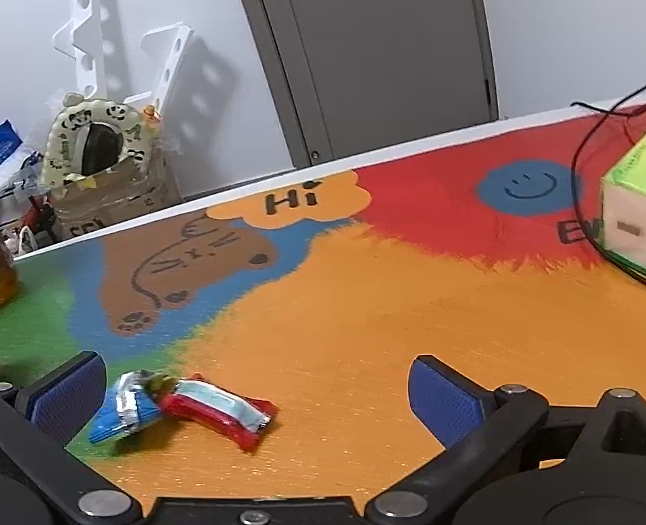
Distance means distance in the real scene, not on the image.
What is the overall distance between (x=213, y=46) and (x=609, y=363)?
1.74 m

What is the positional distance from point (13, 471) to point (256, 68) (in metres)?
1.84

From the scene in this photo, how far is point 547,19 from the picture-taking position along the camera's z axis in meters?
1.24

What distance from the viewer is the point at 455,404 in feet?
0.36

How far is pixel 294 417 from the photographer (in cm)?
27.1

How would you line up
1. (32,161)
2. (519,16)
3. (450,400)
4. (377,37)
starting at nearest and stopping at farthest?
(450,400) < (519,16) < (32,161) < (377,37)

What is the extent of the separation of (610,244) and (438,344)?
5.38 inches

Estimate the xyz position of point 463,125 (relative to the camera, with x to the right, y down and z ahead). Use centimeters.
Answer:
(57.5, -54.1, 193.2)

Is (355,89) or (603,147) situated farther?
(355,89)

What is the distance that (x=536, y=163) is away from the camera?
1.375ft

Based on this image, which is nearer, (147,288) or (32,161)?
(147,288)

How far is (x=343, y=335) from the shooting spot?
315mm

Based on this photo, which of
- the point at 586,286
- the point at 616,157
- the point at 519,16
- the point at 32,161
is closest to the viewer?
the point at 586,286

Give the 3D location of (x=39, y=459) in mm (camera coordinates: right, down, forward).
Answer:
(-40, 30, 62)

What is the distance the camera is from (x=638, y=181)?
0.857 ft

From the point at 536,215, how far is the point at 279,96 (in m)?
1.58

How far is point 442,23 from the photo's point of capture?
66.58 inches

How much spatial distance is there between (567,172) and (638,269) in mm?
140

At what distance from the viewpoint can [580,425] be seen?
0.08 m

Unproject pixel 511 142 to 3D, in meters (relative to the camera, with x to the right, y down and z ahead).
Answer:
(0.187, -0.114, 0.461)

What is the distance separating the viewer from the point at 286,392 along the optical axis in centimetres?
28.7

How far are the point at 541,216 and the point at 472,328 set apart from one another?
12.5 cm

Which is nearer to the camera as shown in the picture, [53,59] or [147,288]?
[147,288]
